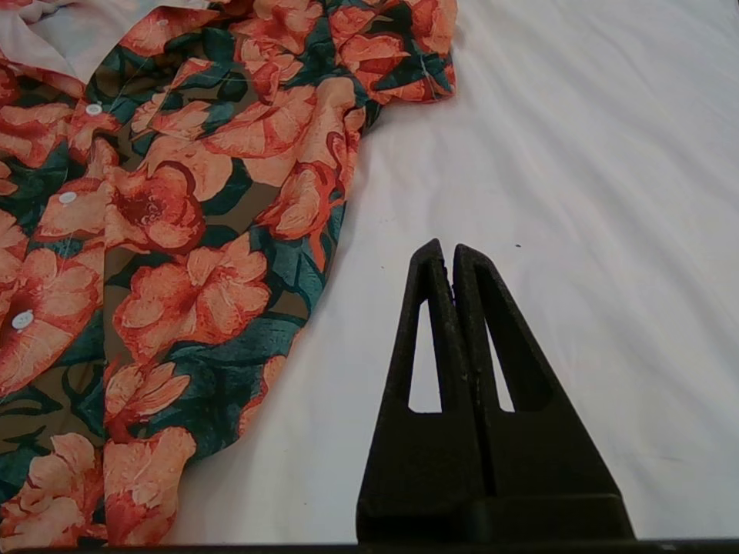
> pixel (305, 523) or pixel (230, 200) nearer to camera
Pixel (305, 523)
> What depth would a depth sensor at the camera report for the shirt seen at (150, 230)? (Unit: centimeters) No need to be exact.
37cm
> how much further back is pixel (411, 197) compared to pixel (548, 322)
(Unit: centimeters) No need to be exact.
8cm
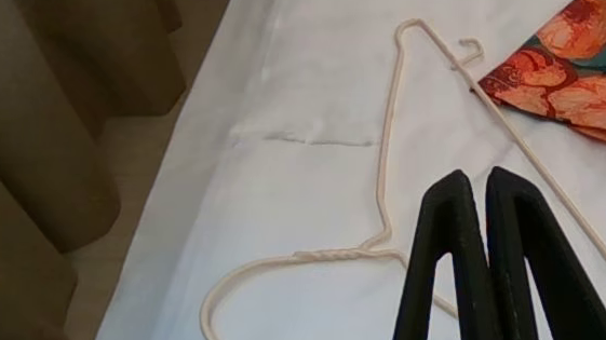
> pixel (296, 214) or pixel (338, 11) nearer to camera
Pixel (296, 214)
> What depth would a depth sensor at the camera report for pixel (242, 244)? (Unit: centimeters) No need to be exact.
41cm
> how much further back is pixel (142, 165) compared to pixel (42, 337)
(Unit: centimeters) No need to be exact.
42cm
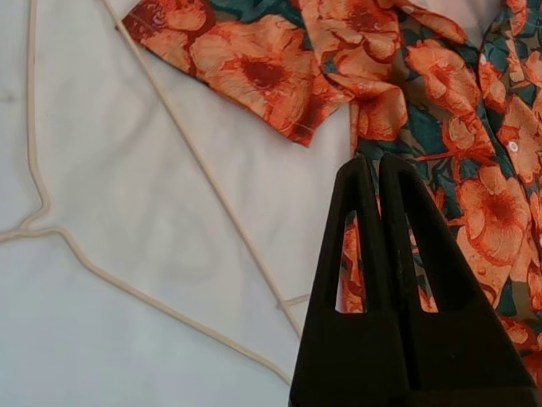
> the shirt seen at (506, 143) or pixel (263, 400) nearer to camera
Pixel (263, 400)
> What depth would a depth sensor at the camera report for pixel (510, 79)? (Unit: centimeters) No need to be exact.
48cm
